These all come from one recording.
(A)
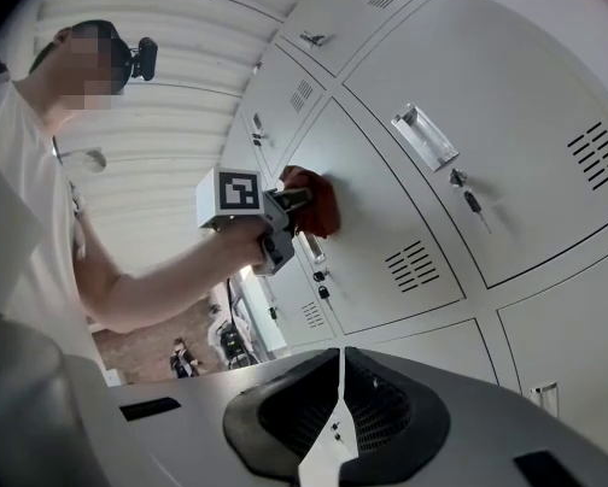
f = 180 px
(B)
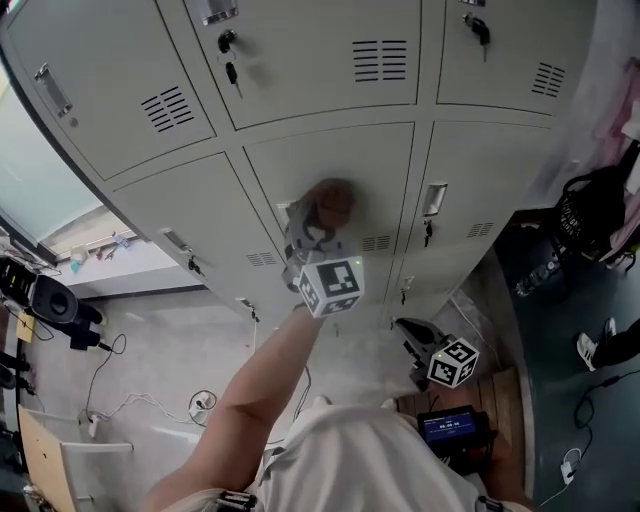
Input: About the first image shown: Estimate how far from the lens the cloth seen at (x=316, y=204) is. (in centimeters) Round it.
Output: 34 centimeters
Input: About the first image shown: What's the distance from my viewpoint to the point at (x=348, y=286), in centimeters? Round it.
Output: 33 centimeters
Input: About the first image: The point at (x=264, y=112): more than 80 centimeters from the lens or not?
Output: no
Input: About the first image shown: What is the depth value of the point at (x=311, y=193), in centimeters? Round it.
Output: 34 centimeters
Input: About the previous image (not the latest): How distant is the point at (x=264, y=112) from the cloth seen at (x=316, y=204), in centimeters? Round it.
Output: 40 centimeters
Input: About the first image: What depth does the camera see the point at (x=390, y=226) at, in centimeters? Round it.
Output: 25 centimeters
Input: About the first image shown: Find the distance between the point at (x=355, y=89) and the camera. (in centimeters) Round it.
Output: 27 centimeters
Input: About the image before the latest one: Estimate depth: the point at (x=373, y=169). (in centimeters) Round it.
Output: 26 centimeters
